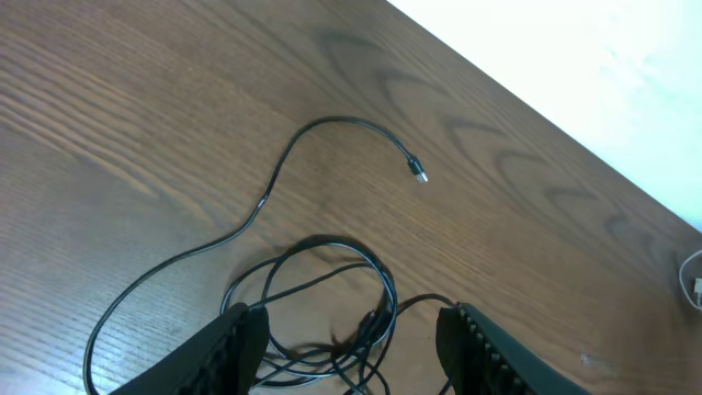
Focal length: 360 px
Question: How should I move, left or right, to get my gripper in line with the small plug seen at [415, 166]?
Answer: right

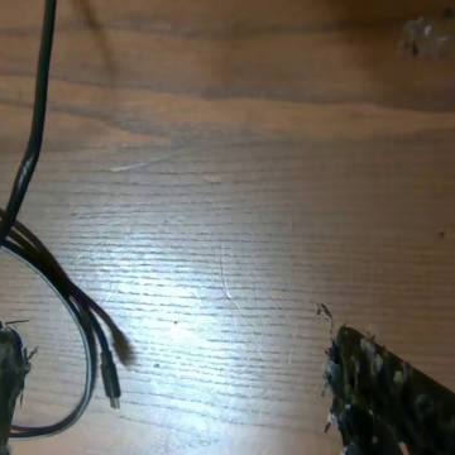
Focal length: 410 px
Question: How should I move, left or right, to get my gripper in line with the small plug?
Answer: left

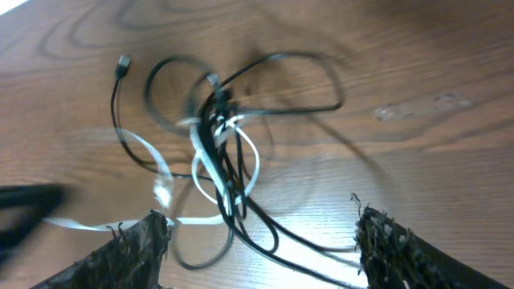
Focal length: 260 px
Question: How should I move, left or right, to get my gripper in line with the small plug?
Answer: left

